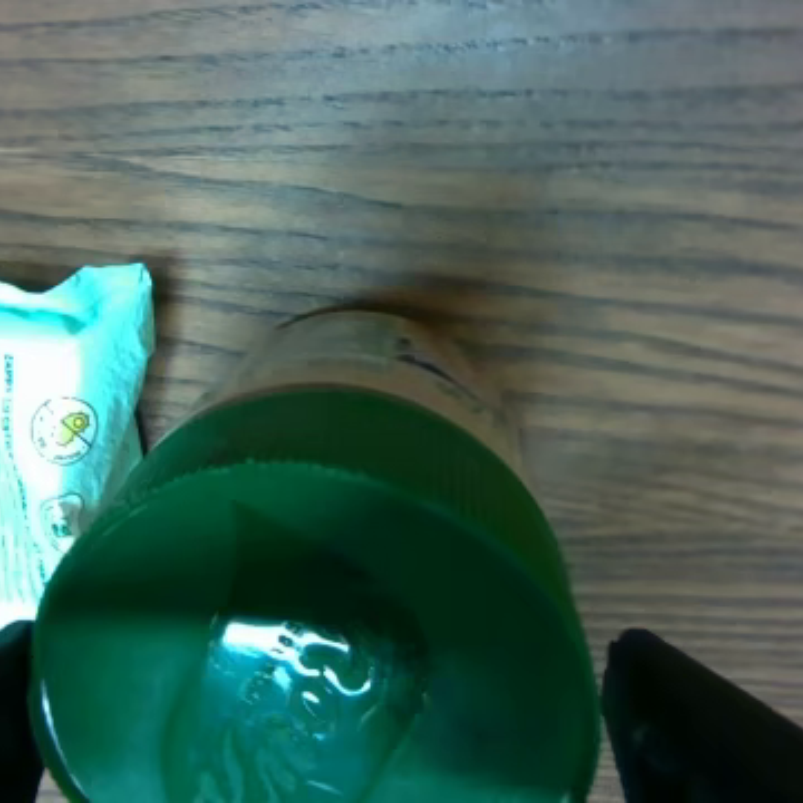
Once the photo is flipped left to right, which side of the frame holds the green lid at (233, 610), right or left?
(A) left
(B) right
B
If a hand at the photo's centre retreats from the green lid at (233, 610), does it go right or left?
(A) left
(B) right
B
